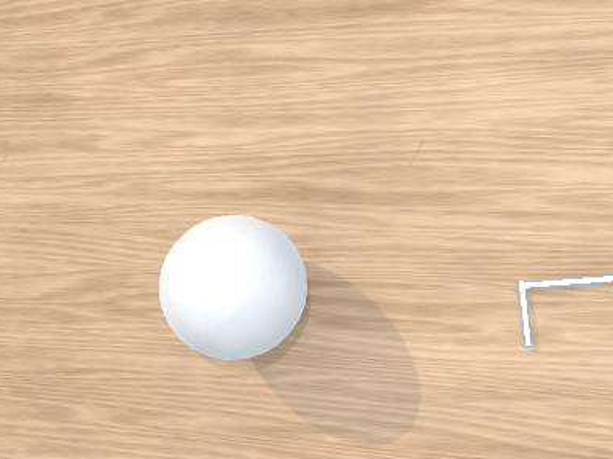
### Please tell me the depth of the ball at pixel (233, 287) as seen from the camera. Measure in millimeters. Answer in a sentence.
I'd estimate 200 mm.

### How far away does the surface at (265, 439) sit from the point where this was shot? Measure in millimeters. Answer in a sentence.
It's roughly 245 mm from the lens.

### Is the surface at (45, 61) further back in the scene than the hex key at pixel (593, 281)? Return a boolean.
True

